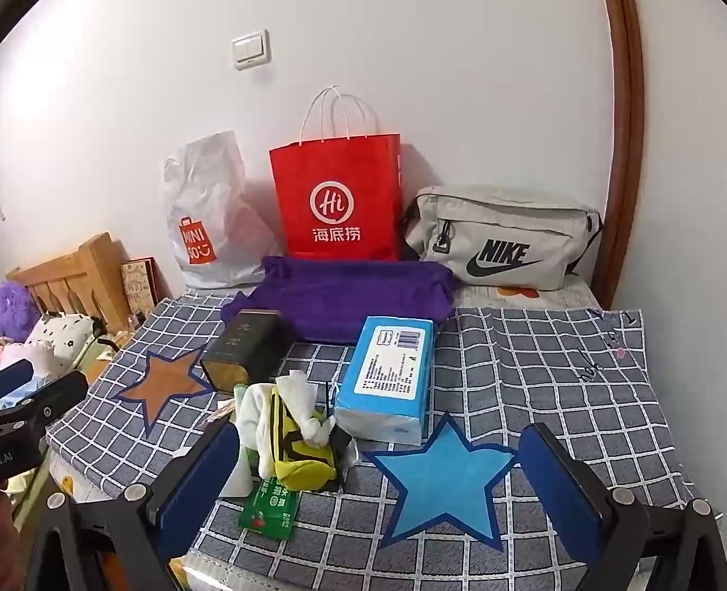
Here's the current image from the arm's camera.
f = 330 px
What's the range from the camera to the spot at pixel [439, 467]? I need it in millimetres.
About 295 millimetres
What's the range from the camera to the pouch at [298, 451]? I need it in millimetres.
About 281 millimetres
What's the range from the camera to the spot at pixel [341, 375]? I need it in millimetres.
About 430 millimetres
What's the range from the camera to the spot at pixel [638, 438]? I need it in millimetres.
About 264 millimetres
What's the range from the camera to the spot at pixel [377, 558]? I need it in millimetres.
About 218 millimetres
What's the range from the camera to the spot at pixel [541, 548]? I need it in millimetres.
About 200 millimetres
